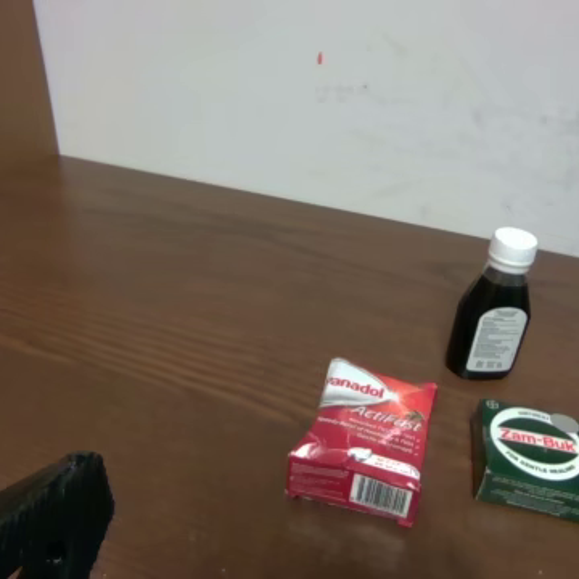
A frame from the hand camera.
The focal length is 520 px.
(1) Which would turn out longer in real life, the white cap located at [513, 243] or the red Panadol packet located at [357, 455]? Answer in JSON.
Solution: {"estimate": "red Panadol packet"}
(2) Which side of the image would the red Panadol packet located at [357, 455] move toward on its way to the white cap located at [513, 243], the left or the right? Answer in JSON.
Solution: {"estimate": "right"}
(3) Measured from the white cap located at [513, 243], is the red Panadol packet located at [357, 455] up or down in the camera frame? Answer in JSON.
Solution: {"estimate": "down"}
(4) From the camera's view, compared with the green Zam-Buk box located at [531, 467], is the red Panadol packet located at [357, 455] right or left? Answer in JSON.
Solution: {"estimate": "left"}
